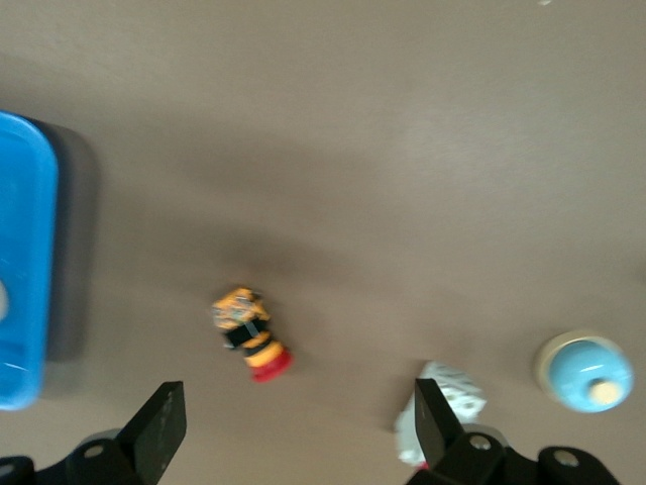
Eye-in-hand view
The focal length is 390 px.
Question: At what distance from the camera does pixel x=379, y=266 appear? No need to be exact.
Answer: 13 in

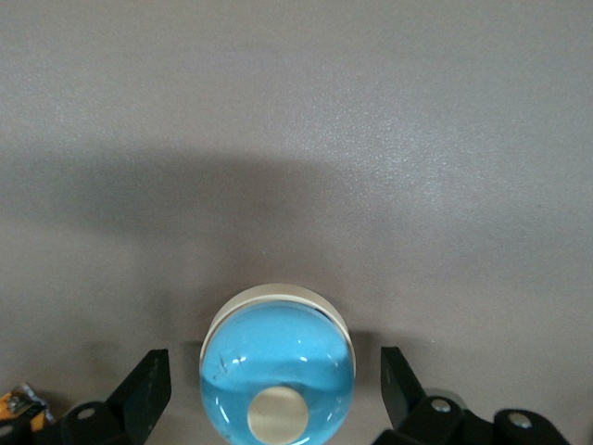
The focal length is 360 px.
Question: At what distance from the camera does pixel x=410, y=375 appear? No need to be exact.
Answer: 5 in

